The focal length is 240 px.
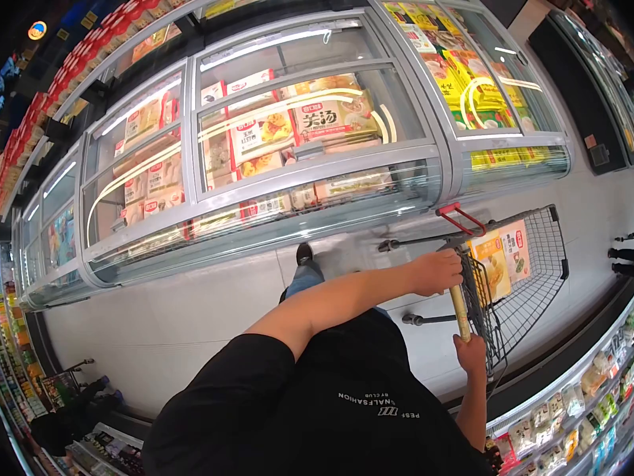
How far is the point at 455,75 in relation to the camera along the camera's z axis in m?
0.766

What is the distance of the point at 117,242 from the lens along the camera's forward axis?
686 mm

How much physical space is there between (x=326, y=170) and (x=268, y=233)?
417 millimetres

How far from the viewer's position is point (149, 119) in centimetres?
74.1

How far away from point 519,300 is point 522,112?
0.896m

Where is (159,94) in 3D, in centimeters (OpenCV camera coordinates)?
(-68.3, -62.9, 75.3)

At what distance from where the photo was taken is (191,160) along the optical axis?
2.143 ft

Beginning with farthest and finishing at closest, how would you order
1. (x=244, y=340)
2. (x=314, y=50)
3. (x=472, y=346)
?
(x=314, y=50), (x=472, y=346), (x=244, y=340)

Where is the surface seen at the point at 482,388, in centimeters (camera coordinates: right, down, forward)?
(36.7, 32.9, 36.6)

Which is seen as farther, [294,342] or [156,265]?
[156,265]

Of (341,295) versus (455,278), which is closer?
(341,295)

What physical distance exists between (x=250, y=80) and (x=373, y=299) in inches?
38.01

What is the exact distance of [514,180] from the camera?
794mm

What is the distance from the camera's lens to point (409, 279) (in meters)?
0.418

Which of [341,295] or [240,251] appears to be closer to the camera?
[341,295]

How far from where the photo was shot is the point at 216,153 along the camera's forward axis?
910mm

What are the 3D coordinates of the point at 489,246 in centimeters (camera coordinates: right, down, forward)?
(71.5, 3.1, 82.4)

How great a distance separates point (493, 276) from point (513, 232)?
25.8cm

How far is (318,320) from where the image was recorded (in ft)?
1.125

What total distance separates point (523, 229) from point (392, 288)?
973mm

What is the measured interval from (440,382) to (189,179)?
1.905 meters

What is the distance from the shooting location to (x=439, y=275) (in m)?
0.442

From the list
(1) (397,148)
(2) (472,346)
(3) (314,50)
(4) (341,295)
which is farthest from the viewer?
(3) (314,50)
